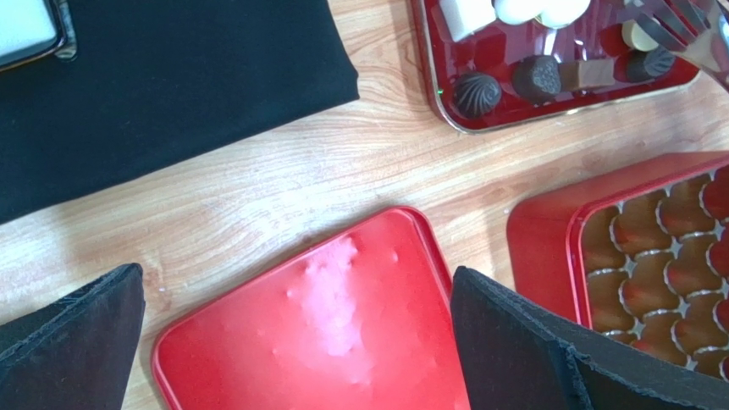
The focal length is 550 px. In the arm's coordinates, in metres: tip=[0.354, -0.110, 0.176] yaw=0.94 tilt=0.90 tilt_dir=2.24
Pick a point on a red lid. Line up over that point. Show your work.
Red lid: at (308, 368)
Going straight down, the gripper lands at: (200, 239)
Offset right in the image: about 0.066 m
Offset up in the image: about -0.079 m
Image right, in the arm's axes = (cos(yaw), sin(yaw)) = (cos(0.94), sin(0.94)) = (0.590, 0.808)
Image up, in the arm's axes = (-sin(yaw), cos(yaw)) = (-0.808, 0.590)
Move = offset right * image right + offset up * image up = 0.066 * (0.590, 0.808) + (-0.079) * (-0.808, 0.590) = (0.103, 0.007) m
Goal = tip + move = (0.354, -0.110) + (0.103, 0.007) = (0.457, -0.103) m
Length of the move = sqrt(0.103^2 + 0.007^2) = 0.103 m
Lined up already (within 0.02 m)? 0.103 >= 0.02, so no
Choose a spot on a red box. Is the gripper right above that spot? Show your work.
Red box: at (647, 246)
Going straight down, the gripper lands at: (200, 239)
Offset right in the image: about 0.296 m
Offset up in the image: about -0.005 m
Image right, in the arm's axes = (cos(yaw), sin(yaw)) = (cos(0.94), sin(0.94)) = (0.590, 0.808)
Image up, in the arm's axes = (-sin(yaw), cos(yaw)) = (-0.808, 0.590)
Move = offset right * image right + offset up * image up = 0.296 * (0.590, 0.808) + (-0.005) * (-0.808, 0.590) = (0.179, 0.236) m
Goal = tip + move = (0.354, -0.110) + (0.179, 0.236) = (0.533, 0.126) m
Length of the move = sqrt(0.179^2 + 0.236^2) = 0.296 m
Lined up (within 0.02 m)? 0.296 >= 0.02, so no
